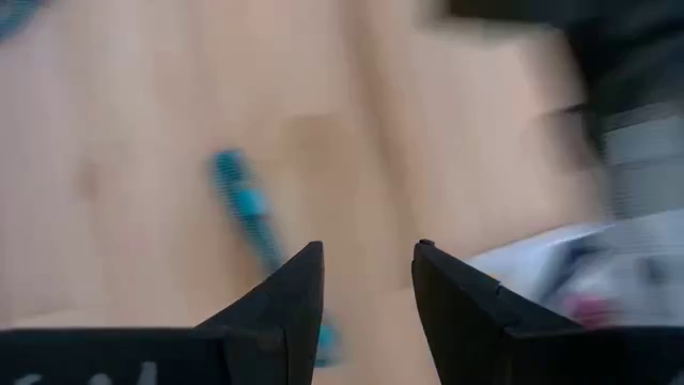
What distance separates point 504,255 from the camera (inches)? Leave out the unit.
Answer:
12.8
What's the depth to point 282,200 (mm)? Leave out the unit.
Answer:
261
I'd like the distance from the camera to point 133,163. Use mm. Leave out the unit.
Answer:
229
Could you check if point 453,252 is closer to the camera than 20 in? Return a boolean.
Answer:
true
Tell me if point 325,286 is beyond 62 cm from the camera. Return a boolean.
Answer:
false
